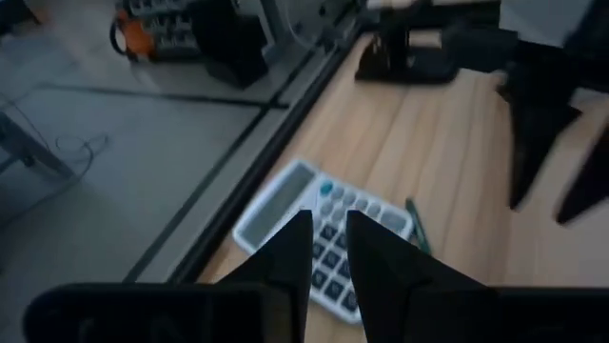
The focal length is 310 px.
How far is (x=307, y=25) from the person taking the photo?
290.7 centimetres

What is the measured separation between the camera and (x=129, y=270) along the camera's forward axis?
1517 millimetres

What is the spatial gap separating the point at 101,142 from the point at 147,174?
79.7 centimetres

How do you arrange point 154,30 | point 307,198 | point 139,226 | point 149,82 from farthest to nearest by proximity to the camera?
1. point 149,82
2. point 154,30
3. point 139,226
4. point 307,198

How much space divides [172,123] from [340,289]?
2405 mm

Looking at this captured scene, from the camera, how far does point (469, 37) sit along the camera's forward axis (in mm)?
153

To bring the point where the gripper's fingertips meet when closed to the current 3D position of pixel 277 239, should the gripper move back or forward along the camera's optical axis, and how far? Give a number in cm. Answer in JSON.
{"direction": "back", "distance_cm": 2.9}

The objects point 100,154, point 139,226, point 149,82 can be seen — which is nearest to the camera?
point 139,226

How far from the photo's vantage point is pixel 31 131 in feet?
9.350

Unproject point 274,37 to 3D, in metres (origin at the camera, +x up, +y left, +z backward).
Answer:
(1.168, 0.275, -2.630)

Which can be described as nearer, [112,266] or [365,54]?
[365,54]

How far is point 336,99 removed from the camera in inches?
19.13

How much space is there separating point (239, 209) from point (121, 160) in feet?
7.298

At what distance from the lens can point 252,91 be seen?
7.754ft

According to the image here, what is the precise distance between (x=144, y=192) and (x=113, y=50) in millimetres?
2934

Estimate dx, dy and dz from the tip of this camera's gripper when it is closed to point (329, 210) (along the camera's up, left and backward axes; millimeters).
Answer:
(-18, -13, -206)

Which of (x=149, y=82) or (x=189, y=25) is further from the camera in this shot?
(x=149, y=82)

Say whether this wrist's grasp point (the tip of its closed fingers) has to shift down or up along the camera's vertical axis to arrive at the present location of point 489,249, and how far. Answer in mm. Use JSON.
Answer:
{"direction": "down", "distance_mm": 47}

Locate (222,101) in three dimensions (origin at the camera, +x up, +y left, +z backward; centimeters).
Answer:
(56.4, 65.5, -238.7)

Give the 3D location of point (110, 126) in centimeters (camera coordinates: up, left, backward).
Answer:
(40.7, 166.2, -259.5)

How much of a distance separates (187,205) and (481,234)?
5.434 ft

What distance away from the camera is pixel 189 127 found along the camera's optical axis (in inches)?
88.93

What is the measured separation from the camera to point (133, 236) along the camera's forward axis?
1.668m

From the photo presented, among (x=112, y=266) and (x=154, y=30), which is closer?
(x=112, y=266)

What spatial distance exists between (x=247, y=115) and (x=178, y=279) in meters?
1.933

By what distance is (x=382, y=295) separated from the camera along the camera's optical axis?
7.3 cm

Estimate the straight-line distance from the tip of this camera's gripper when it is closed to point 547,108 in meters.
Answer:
0.138
